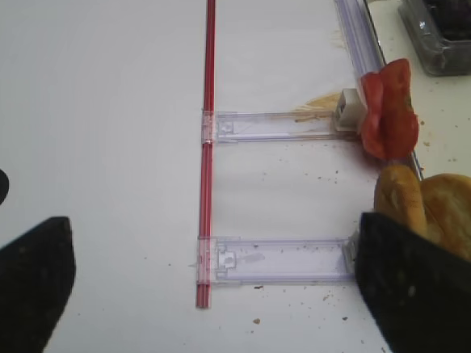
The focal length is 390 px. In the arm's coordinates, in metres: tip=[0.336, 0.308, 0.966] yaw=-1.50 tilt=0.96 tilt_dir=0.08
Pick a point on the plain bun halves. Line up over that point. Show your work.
Plain bun halves: at (427, 210)
Spot straight below the gripper: (221, 345)
Gap right in the picture ≈ 0.135 m
Gap up in the picture ≈ 0.064 m
Picture right, in the arm's axes = (cos(yaw), sin(yaw)) = (cos(-1.50), sin(-1.50)) = (0.071, -0.997)
Picture up, in the arm's axes = (-sin(yaw), cos(yaw)) = (0.997, 0.071)
Move = gap right * picture right + gap up * picture up = 0.135 * (0.071, -0.997) + 0.064 * (0.997, 0.071) = (0.073, -0.130) m
New position = tip + move = (0.336, 0.308) + (0.073, -0.130) = (0.409, 0.178) m
Length of the move = sqrt(0.073^2 + (-0.130)^2) = 0.149 m
Already lined up (within 0.02 m)? 0.149 >= 0.02, so no
